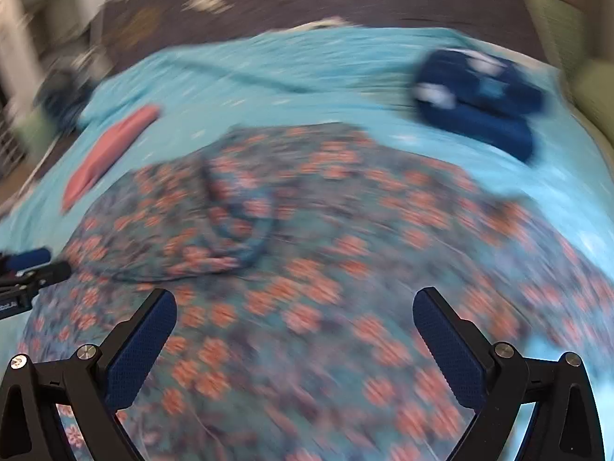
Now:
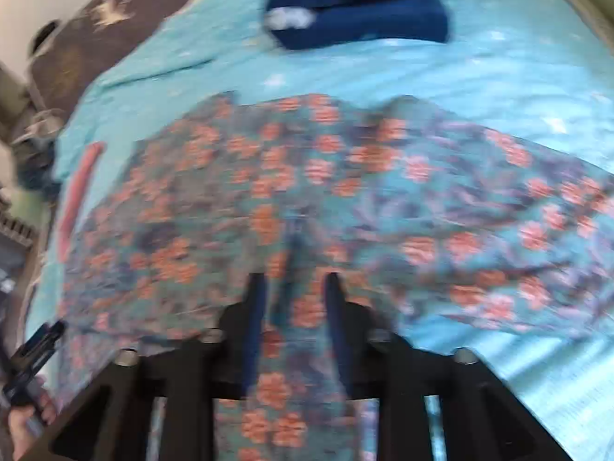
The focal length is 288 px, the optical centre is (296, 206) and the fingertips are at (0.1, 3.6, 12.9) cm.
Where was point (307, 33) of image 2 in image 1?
[442, 114]
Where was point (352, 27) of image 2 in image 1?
[474, 126]
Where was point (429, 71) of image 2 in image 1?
[523, 183]
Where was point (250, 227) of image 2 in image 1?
[407, 243]
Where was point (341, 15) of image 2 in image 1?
[469, 113]
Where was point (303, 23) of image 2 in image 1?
[448, 106]
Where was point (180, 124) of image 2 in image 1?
[303, 132]
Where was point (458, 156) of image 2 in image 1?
[545, 246]
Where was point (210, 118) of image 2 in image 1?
[348, 142]
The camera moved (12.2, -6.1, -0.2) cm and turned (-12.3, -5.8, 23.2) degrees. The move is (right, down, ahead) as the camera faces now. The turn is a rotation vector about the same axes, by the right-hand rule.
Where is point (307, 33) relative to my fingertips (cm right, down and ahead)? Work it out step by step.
In image 1: (442, 114)
Lens distortion: too large to triangulate
Depth ~ 25.4 cm
Right of the camera ~ 1.2 cm
Down from the camera ~ -17.5 cm
From the fingertips = (right, down, depth) - fingertips = (1.2, -17.5, 25.4) - (0.1, 3.6, 12.9) = (1.1, -21.1, 12.5) cm
If I closed now, would that point be between the fingertips? no
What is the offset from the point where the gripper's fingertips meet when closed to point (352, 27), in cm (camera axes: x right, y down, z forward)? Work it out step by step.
In image 1: (474, 126)
Lens distortion: too large to triangulate
Depth ~ 23.7 cm
Right of the camera ~ 5.4 cm
Down from the camera ~ -17.4 cm
From the fingertips = (right, down, depth) - fingertips = (5.4, -17.4, 23.7) - (0.1, 3.6, 12.9) = (5.3, -21.0, 10.8) cm
If I closed now, would that point be between the fingertips? no
